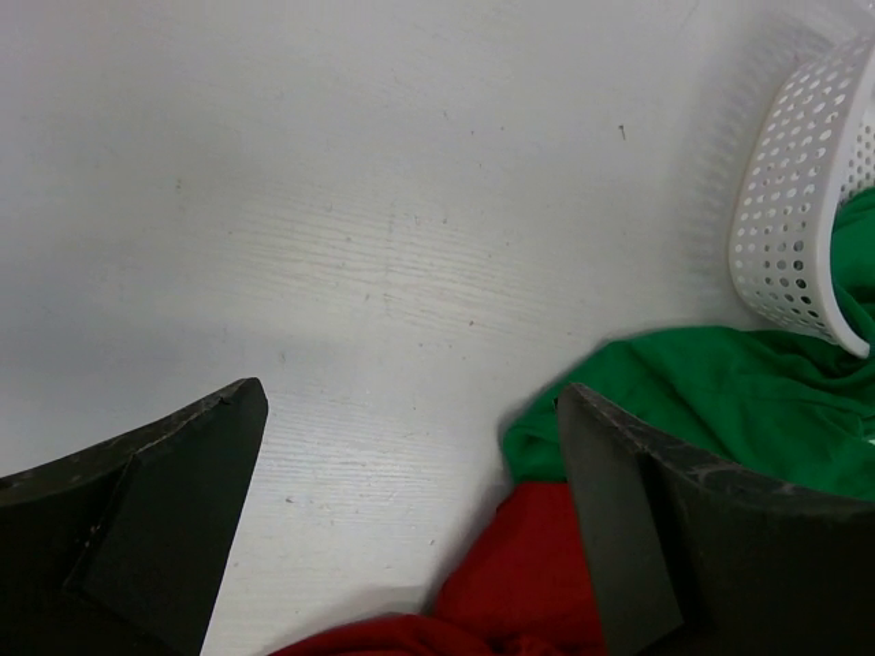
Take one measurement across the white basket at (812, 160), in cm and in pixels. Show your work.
Real span ≈ 19.4 cm
Opposite edges: (797, 332), (806, 62)
Span in the image = sqrt((806 - 797)^2 + (332 - 62)^2) = 270 px
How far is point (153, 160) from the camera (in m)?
0.257
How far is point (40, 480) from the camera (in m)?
0.079
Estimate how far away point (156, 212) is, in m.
0.260
